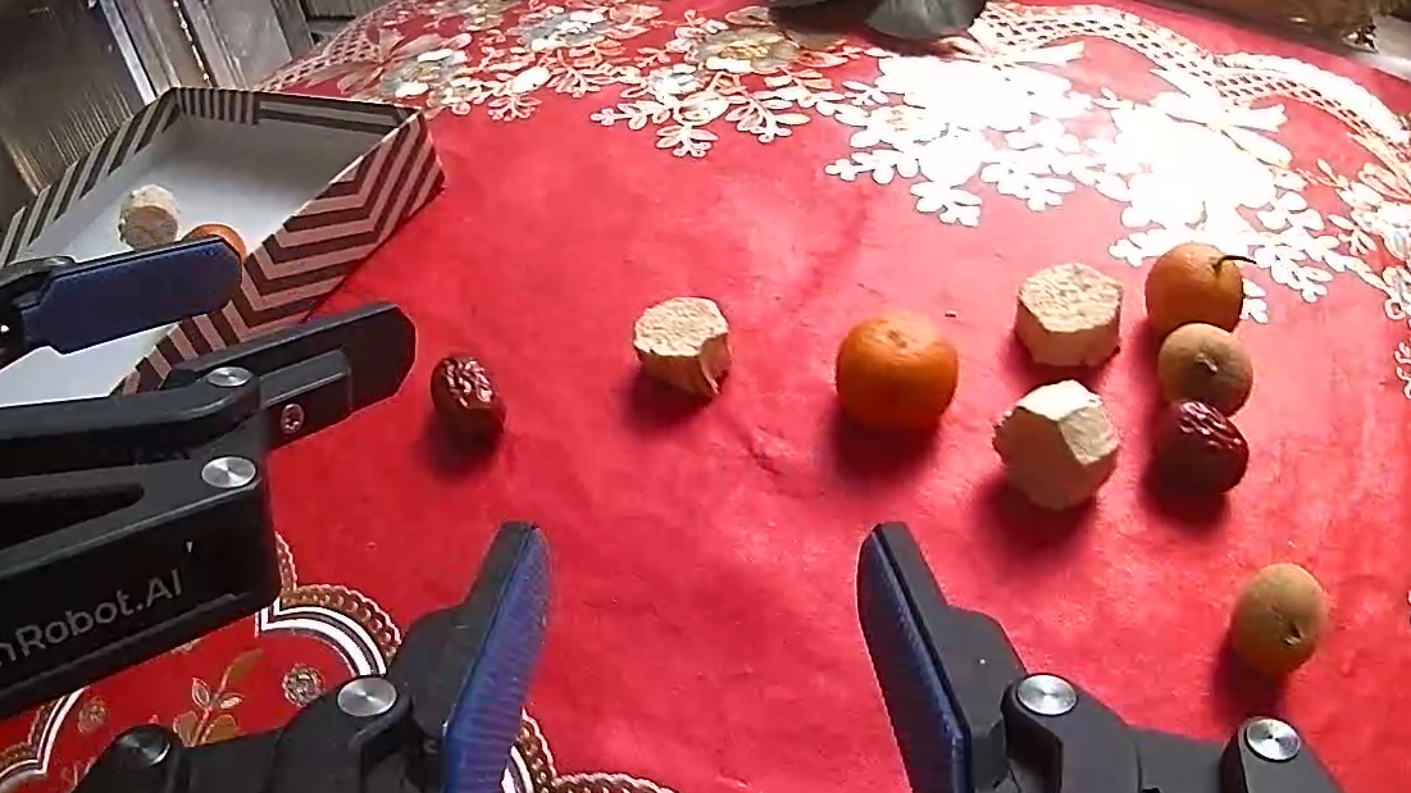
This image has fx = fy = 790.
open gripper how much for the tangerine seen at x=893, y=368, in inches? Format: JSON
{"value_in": 1.2}
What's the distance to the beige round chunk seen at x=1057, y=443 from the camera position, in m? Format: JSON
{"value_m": 0.166}
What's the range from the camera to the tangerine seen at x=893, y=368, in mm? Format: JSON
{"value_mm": 188}
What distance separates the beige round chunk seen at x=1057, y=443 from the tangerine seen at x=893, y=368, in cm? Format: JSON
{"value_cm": 4.4}
